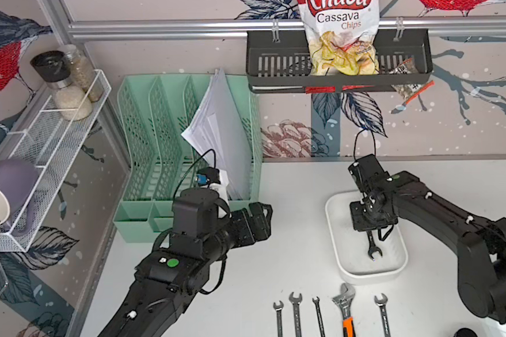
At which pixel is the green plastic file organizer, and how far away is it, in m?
(155, 112), 1.043 m
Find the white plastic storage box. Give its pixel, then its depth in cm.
(352, 251), 102.0 cm
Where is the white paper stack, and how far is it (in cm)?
(219, 127), 95.2 cm
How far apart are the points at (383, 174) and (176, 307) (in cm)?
48.1
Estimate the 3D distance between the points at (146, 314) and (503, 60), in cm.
101.7
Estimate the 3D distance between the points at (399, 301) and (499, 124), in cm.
63.1
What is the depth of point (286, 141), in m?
1.245
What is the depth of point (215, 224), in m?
0.634
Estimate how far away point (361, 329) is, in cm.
90.5
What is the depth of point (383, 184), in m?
0.790
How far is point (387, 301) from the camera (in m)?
0.946
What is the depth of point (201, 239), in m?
0.605
